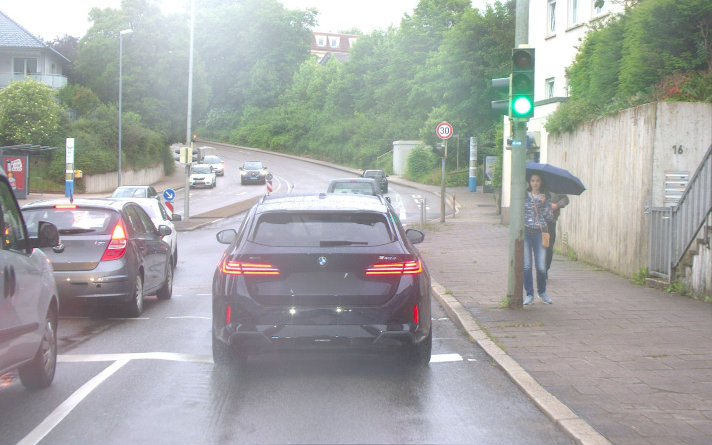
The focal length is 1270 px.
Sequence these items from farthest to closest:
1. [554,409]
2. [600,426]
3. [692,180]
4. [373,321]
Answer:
[692,180], [373,321], [554,409], [600,426]

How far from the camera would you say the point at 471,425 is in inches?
379

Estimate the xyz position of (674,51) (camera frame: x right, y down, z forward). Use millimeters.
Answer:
(5021, -2585, 19877)

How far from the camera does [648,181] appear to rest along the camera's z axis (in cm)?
1978

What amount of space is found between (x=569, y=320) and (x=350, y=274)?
5214 millimetres

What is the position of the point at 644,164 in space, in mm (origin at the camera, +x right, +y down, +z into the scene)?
(4611, -835, 20146)

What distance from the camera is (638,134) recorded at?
2054 centimetres

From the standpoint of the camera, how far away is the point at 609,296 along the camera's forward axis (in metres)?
17.4

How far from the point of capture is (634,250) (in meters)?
20.7

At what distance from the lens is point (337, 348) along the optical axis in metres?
9.45

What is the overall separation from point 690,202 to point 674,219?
80cm

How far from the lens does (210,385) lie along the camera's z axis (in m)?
9.70

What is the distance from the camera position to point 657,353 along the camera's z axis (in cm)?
1171

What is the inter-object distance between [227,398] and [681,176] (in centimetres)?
1102

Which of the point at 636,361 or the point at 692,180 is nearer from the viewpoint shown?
the point at 636,361

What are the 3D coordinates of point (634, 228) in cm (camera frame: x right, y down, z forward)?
(459, 17, 2075)

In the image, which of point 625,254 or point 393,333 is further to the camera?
point 625,254

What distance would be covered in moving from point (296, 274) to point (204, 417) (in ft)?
4.20

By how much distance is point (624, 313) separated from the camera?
15.0 m

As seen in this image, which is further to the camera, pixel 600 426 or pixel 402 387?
pixel 402 387

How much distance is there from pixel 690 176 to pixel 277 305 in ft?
35.0

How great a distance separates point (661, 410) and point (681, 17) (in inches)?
473

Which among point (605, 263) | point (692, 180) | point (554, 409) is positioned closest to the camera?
point (554, 409)
